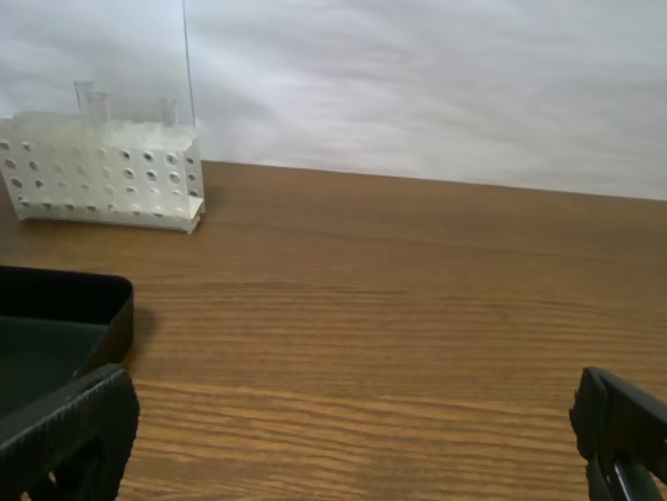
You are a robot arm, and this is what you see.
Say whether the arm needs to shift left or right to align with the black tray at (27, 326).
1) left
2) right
1
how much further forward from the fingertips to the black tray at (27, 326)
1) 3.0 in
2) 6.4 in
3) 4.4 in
2
